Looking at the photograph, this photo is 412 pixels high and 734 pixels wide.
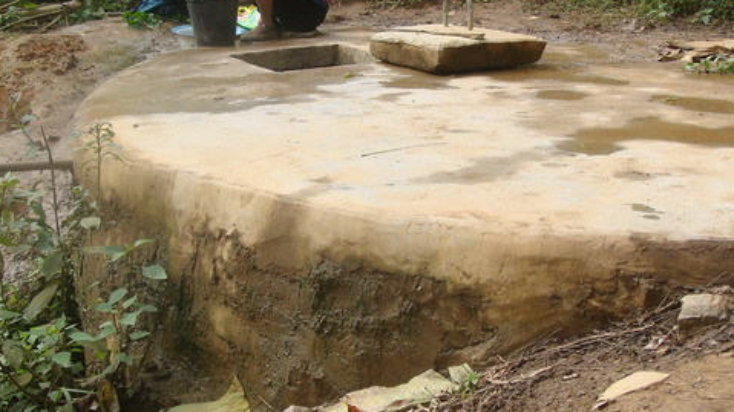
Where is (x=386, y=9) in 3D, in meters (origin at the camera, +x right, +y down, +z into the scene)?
(0.18, -1.78, 8.98)

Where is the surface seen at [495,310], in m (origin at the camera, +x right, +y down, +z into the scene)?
(0.36, 0.29, 2.74)

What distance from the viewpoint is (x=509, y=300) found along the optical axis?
8.87 feet

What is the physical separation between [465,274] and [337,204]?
506 mm

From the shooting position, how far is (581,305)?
266cm

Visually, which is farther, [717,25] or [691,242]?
[717,25]

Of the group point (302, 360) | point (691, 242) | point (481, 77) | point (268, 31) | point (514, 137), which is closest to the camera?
point (691, 242)

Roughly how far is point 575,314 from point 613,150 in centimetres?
108

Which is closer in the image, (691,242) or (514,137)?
(691,242)

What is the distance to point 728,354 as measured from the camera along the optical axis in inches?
93.6

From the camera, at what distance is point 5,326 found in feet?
12.1

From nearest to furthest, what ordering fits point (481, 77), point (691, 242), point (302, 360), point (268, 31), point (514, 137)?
point (691, 242)
point (302, 360)
point (514, 137)
point (481, 77)
point (268, 31)

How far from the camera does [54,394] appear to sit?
11.3 feet

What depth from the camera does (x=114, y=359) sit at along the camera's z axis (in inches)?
137

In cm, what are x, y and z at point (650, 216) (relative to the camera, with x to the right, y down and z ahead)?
(80, 3, 275)

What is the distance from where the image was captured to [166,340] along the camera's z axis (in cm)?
370

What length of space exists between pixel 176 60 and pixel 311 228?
369 centimetres

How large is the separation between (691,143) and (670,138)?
0.11m

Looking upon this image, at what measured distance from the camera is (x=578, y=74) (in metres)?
5.48

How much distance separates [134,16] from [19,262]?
3.61m

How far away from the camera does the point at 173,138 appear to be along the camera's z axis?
4.12 m

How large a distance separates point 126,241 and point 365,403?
58.1 inches

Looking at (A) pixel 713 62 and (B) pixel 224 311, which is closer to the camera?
(B) pixel 224 311
